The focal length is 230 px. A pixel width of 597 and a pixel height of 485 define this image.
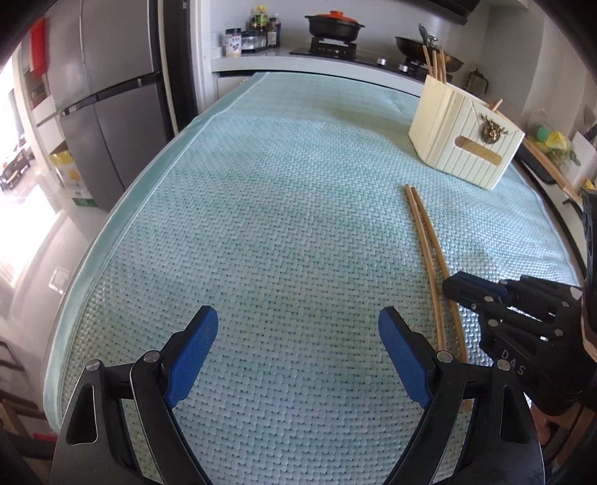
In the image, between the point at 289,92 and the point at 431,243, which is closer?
the point at 431,243

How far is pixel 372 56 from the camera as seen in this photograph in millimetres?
849

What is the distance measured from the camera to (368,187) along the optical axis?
236 millimetres

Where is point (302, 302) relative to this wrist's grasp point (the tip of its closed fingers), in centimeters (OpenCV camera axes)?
(0.4, 0.3, 2.4)

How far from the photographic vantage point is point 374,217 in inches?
8.20

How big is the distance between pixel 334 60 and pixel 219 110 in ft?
1.572

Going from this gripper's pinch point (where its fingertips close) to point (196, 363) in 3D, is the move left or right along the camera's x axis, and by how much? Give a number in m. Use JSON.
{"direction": "left", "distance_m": 0.041}

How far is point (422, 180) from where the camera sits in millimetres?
261

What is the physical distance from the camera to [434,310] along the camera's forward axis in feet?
0.500

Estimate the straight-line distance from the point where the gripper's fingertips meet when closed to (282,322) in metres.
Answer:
0.022

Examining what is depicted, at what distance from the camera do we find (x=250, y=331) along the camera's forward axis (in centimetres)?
13.9

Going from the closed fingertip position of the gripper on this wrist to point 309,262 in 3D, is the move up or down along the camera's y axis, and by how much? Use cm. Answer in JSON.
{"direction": "up", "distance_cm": 2.3}

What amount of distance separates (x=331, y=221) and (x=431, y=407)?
6.73 inches

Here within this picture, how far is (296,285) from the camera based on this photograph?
0.531 feet

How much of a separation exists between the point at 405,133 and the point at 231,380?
1.448 ft

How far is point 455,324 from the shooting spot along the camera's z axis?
14.4 centimetres

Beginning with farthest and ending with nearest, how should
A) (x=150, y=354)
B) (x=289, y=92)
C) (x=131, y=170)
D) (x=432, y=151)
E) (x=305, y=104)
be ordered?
(x=131, y=170)
(x=289, y=92)
(x=305, y=104)
(x=432, y=151)
(x=150, y=354)

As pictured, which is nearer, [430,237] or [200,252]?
[200,252]

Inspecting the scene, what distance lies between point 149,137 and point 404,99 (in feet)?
3.071

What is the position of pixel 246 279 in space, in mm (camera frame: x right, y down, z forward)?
(-36, 23, 161)

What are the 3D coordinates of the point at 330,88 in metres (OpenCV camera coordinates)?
(0.086, -0.406, 0.484)

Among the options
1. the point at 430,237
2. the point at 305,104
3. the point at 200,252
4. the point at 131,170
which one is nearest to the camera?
the point at 200,252

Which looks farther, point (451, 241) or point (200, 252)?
point (451, 241)

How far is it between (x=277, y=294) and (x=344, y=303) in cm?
4.7

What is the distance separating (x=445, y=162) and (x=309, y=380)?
12.79 inches

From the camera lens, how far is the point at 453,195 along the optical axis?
0.801ft

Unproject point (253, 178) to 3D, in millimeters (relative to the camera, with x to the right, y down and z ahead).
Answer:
(-46, -72, 231)
